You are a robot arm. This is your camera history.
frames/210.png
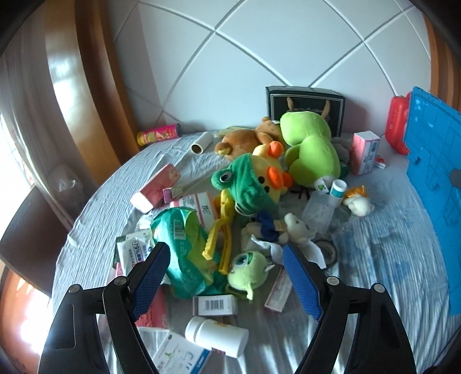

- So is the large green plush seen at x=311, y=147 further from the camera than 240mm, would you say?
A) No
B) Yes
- B
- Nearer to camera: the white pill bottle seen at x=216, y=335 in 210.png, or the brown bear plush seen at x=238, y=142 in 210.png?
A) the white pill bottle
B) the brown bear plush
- A
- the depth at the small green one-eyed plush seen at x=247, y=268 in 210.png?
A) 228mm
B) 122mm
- A
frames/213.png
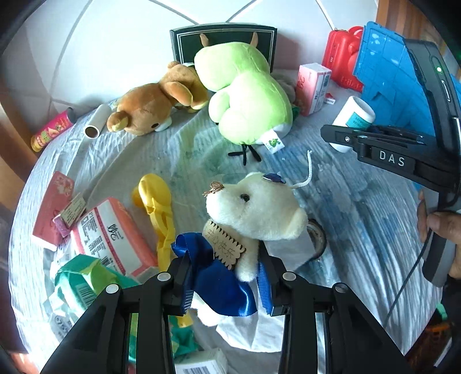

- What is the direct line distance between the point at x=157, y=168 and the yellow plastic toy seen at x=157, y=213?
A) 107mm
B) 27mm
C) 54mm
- A
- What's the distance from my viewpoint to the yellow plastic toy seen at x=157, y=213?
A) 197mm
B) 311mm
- A
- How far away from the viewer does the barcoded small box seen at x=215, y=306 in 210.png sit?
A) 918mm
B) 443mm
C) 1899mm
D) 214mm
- D
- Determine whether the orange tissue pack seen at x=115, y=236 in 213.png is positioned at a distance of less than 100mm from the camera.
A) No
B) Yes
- A
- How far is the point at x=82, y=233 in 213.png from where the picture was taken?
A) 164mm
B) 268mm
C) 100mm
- A
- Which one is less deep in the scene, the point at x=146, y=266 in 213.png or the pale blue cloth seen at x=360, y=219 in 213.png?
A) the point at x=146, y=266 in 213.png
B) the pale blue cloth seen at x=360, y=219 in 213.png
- A
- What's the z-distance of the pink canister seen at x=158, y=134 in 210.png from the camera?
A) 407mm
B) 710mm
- B
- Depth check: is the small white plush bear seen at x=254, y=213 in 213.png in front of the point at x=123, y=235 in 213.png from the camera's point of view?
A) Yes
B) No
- A
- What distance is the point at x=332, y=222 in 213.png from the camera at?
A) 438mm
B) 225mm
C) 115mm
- B
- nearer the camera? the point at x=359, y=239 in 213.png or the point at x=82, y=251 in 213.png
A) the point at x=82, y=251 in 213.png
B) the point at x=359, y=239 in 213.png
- A
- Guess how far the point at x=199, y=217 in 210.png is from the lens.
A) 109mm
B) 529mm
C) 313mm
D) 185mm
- C
